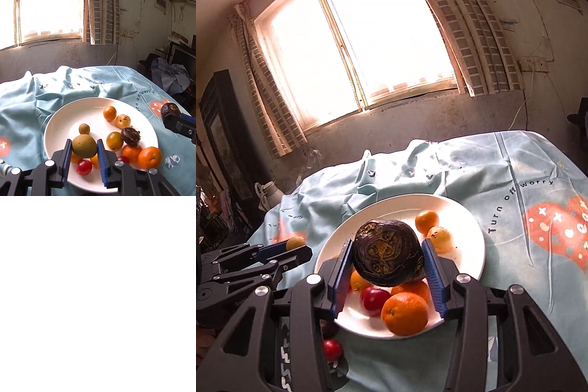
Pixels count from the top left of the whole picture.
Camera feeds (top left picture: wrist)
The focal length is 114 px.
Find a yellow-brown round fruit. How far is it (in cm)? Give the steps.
Location: (84, 146)
Edges: (71, 146), (97, 146)
Span in pixels = 97 - 71 = 26 px
True span ≈ 2.6 cm
Distance = focal length · true span / span in pixels = 114 · 2.6 / 26 = 11.4 cm
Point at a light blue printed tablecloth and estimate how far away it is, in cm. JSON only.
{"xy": [10, 121], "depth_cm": 24.9}
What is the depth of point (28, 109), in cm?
28.3
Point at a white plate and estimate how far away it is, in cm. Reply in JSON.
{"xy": [65, 118], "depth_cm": 28.5}
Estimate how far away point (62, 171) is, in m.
0.074
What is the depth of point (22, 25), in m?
0.585
